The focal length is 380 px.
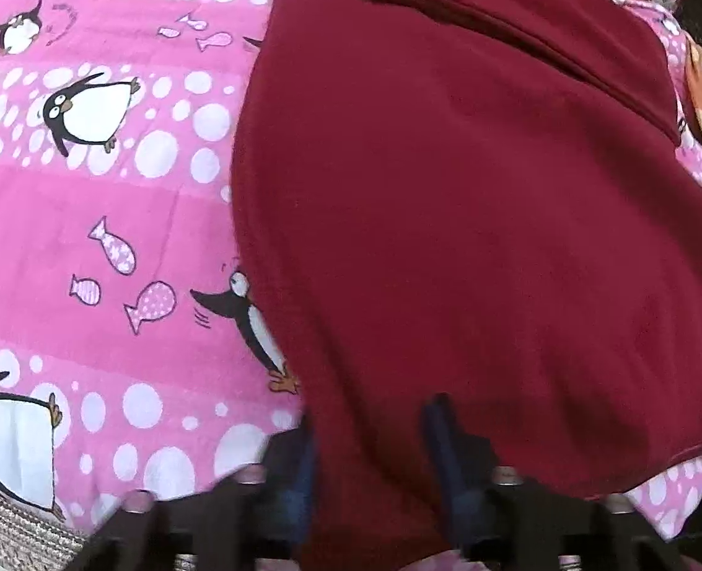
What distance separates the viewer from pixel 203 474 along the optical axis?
114 mm

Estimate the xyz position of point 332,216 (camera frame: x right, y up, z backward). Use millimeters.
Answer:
(-7, 27, -146)

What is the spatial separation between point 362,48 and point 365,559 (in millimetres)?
234

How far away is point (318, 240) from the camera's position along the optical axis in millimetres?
141

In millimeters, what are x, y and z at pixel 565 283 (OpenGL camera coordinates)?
(99, 3, -158)

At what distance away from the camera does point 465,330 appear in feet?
0.46

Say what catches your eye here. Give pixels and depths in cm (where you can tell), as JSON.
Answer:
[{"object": "dark red garment", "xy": [479, 206], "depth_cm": 15.8}, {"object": "pink penguin-print bedspread", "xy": [40, 232]}]

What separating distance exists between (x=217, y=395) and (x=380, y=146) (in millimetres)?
120

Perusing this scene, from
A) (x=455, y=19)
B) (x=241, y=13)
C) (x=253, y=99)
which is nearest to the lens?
(x=253, y=99)

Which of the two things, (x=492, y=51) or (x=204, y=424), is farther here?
(x=492, y=51)

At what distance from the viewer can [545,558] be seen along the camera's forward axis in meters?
0.05

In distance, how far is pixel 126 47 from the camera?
159 mm

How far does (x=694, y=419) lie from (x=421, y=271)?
204mm

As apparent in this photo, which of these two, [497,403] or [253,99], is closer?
[497,403]

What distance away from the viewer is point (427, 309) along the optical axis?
0.456 feet

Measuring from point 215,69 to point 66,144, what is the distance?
8.5cm

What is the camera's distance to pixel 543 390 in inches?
5.38

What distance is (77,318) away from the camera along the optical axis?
0.12 metres
